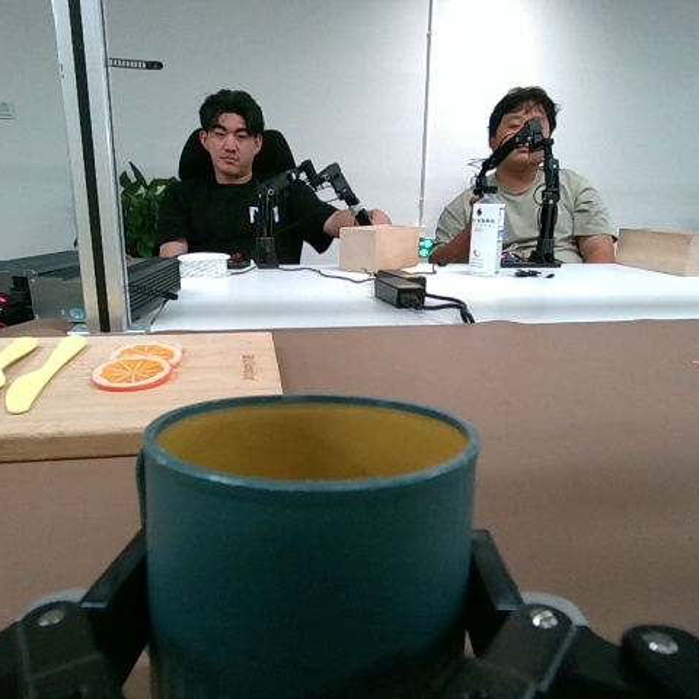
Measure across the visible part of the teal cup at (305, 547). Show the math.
Actual size: about 6.5 cm
Edge pixels: (147, 547), (469, 547)
Size in pixels = 469 - 147 = 322 px
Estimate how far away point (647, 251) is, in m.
1.386
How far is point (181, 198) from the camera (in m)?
1.888
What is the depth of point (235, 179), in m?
1.862
